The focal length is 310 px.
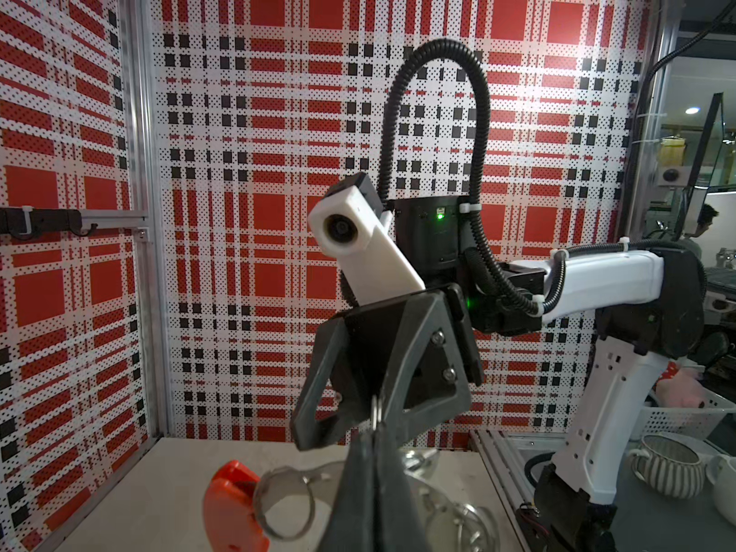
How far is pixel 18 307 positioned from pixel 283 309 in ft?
1.318

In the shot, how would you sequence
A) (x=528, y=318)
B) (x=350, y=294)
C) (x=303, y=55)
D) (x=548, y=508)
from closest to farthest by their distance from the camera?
(x=350, y=294) → (x=528, y=318) → (x=548, y=508) → (x=303, y=55)

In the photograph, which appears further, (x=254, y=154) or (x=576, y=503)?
(x=254, y=154)

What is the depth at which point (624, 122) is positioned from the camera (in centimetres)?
63.6

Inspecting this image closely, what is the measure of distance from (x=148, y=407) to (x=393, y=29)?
0.919 m

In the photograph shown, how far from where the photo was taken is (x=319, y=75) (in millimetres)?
622

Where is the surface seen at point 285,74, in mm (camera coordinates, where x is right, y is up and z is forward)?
(-165, 378, 622)

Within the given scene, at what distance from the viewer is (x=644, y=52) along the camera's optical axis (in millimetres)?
613

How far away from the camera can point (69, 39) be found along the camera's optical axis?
488 millimetres

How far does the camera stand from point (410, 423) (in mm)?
140

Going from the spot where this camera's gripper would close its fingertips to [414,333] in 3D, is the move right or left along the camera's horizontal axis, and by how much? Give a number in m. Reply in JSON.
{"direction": "right", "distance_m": 0.023}

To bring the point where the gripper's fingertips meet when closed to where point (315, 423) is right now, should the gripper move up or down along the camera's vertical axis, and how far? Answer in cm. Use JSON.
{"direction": "down", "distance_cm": 1.9}

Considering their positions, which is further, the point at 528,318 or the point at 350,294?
the point at 528,318

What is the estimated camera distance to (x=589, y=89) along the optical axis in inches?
24.62

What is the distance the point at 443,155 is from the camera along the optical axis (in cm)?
64.6

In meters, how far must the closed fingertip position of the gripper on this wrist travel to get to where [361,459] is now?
0.016

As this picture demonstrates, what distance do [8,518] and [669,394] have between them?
1291 mm

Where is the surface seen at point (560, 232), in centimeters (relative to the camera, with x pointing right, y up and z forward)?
(42.2, 8.8, 67.4)

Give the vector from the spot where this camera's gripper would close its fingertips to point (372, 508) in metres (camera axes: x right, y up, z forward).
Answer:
(0.000, 0.003, -0.028)

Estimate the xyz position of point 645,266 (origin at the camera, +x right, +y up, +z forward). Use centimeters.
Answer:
(30.5, 1.0, 33.6)

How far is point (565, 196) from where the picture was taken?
660mm

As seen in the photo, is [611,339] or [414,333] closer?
[414,333]

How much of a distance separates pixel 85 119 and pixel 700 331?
0.927 m

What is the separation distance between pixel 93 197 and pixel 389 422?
66.9 centimetres

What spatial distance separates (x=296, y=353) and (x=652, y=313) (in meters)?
0.631

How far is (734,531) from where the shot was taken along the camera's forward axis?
51.5 centimetres

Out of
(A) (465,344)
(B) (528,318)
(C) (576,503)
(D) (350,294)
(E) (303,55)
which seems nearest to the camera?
(A) (465,344)
